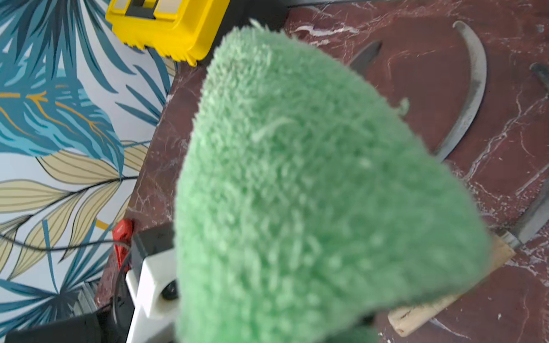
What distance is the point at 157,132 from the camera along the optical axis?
27.53 inches

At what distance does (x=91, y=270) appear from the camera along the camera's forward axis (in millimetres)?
764

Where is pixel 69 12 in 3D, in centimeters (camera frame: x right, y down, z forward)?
(-42.8, -30.9, 55.7)

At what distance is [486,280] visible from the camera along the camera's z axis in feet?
0.95

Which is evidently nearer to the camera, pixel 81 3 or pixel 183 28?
pixel 183 28

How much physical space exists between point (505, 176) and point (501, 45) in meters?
0.13

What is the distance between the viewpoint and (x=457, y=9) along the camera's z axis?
0.34 meters

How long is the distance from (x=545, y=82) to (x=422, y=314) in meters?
0.24

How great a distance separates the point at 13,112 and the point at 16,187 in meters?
0.15

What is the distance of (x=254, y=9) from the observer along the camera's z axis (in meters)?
0.43

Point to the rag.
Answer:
(304, 202)

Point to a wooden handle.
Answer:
[438, 304]

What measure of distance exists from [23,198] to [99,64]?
314mm

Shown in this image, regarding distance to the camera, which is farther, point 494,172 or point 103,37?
point 103,37

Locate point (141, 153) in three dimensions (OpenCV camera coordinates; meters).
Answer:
(-0.361, -0.047, 0.763)

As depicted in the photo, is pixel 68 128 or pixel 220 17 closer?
pixel 220 17

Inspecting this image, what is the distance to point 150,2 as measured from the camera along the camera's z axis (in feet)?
1.53

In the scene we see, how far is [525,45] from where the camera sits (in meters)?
0.30

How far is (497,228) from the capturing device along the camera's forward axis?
28.9 centimetres
